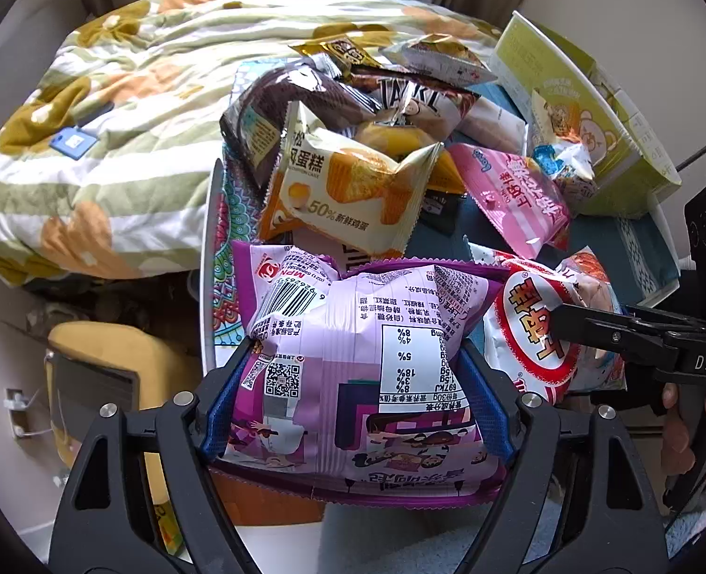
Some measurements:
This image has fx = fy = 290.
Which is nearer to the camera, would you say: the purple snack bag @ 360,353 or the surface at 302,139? the purple snack bag @ 360,353
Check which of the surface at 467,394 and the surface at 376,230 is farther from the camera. the surface at 376,230
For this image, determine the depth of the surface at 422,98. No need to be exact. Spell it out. eighteen centimetres
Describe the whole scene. A black gripper with blue pads holds a shiny snack bag in front of a tray piled with other wrapped snacks. Behind the tray is a bed with patterned bedding, and a tub with a cartoon bear on it stands at the right. Part of another black gripper and someone's fingers show at the right edge.
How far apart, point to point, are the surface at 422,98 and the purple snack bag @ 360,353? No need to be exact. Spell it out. twenty centimetres
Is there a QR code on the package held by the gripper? Yes, there is a QR code on the left part of the package.
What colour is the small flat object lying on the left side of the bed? Blue
